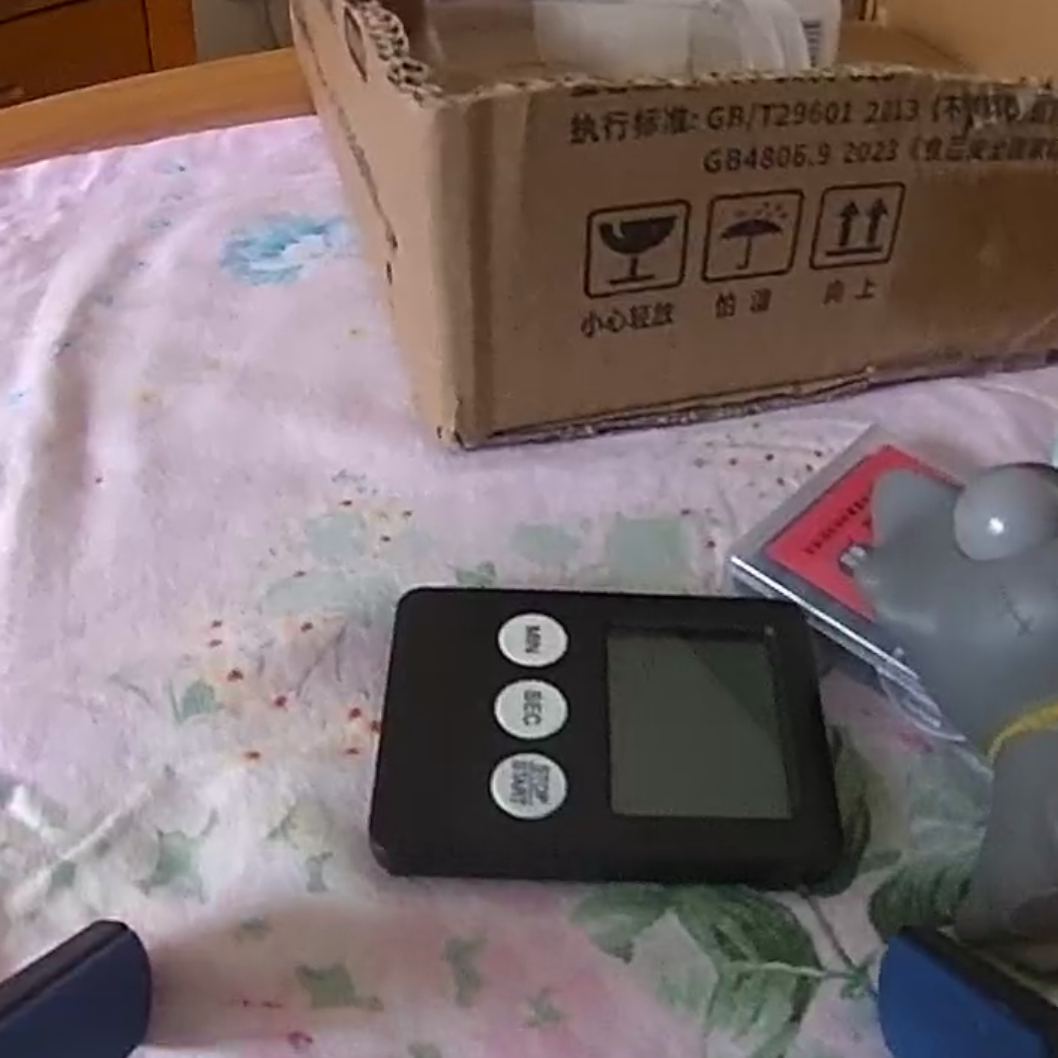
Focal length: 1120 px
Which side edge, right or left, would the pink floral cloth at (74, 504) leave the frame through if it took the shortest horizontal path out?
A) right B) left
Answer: B
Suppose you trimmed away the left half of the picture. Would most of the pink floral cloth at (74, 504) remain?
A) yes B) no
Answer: B
